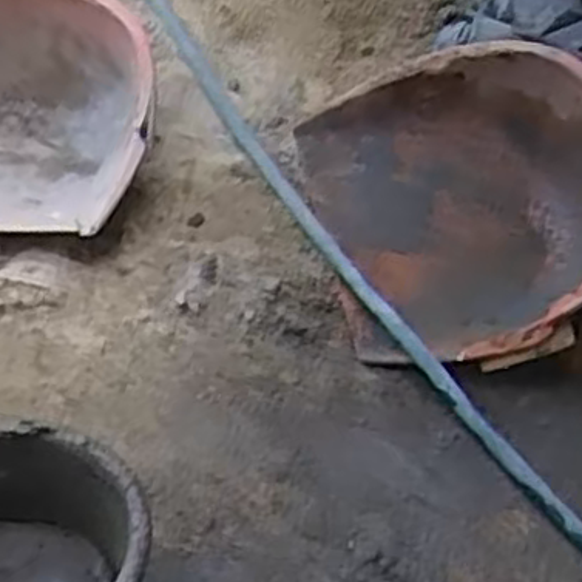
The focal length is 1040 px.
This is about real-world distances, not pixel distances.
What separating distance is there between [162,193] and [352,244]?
27.7 centimetres

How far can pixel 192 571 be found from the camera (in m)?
1.08

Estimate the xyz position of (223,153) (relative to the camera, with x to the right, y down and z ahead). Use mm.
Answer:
(-94, -191, 1470)

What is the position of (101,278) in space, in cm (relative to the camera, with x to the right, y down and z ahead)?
(-24.5, -1.5, 136.6)

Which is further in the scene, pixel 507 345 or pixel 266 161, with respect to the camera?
pixel 266 161

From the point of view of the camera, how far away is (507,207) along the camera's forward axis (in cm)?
142.1

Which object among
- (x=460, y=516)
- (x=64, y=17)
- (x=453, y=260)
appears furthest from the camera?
(x=64, y=17)

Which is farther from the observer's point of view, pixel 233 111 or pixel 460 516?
pixel 233 111

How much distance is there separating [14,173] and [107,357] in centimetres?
36.3

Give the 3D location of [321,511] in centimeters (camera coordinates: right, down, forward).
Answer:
(3.4, 24.0, 112.7)

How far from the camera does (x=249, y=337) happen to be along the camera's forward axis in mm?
1274

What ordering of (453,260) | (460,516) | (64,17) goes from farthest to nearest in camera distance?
1. (64,17)
2. (453,260)
3. (460,516)

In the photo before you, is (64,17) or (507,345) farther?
(64,17)

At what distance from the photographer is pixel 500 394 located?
1.25 m

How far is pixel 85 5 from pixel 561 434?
0.87m

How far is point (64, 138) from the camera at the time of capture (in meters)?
1.54

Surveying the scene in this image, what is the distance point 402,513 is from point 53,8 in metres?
0.87

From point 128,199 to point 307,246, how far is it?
0.27 metres

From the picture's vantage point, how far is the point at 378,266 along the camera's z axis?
4.417 feet

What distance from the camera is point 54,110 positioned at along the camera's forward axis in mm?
1561

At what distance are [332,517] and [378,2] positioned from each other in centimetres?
80.3

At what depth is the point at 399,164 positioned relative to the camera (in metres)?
1.40

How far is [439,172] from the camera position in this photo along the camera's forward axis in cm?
144.8
